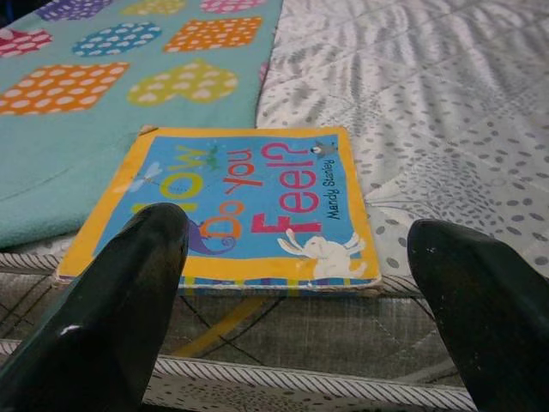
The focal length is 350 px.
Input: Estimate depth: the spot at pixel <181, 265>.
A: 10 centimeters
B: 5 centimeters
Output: A
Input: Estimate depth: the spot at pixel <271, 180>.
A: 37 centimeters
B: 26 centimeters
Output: B
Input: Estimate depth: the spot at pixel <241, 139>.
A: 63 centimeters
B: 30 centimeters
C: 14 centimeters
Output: B
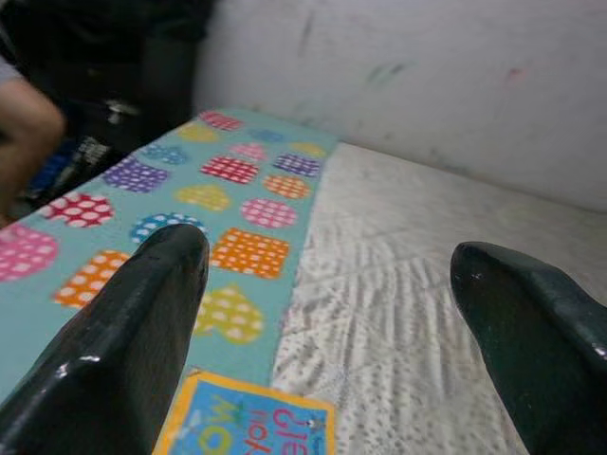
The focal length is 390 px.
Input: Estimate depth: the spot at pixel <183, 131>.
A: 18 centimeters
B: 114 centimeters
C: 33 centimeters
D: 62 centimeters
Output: B
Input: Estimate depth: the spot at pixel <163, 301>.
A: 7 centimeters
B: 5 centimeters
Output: A
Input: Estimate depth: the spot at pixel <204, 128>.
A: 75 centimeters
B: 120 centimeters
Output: B
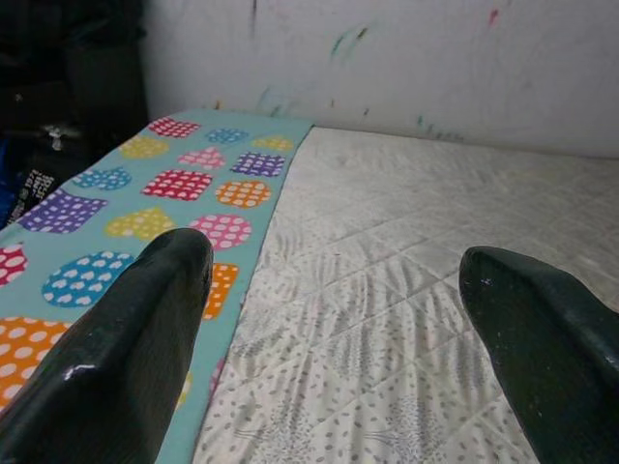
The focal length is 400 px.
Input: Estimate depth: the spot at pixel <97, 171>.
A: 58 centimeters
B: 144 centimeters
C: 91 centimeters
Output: C
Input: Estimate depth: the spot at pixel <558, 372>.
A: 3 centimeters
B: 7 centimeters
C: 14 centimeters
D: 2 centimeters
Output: B
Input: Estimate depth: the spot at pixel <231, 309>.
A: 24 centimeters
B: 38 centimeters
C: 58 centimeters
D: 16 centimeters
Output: C
